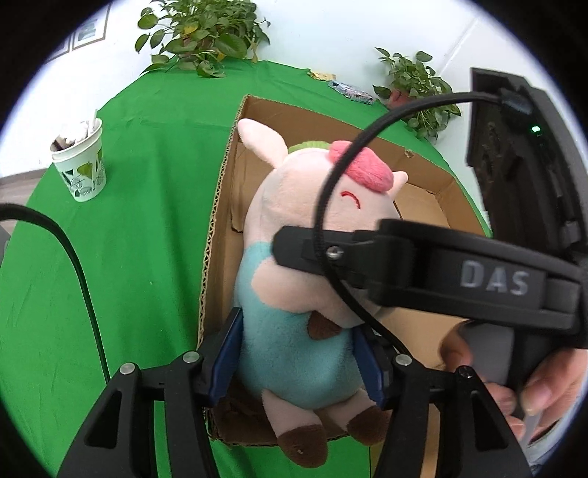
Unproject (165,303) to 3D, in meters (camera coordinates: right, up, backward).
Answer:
(-0.116, -0.047, -0.177)

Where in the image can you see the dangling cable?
(319, 216)

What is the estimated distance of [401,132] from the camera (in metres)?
0.673

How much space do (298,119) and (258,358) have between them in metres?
0.270

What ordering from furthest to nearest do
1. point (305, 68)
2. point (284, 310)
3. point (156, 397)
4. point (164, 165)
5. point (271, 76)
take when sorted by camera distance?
point (305, 68)
point (271, 76)
point (164, 165)
point (284, 310)
point (156, 397)

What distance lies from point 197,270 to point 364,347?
169 millimetres

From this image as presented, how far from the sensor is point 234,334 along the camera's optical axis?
0.313 feet

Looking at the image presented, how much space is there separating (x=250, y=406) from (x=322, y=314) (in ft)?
0.295

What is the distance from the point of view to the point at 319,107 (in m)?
0.509

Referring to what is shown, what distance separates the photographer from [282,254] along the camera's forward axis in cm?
9.3

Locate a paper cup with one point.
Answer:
[79, 162]

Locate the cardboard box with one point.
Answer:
[221,206]

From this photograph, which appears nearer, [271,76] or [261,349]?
[261,349]

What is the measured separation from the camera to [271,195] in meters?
0.101

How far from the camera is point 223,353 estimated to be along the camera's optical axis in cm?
8.1

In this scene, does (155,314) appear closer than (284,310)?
No

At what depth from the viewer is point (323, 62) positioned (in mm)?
778

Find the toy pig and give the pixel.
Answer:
(294, 324)

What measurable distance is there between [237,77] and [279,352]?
684 millimetres

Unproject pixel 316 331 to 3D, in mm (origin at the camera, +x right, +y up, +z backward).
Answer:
(10, -36, -99)

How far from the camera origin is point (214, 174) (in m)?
0.268
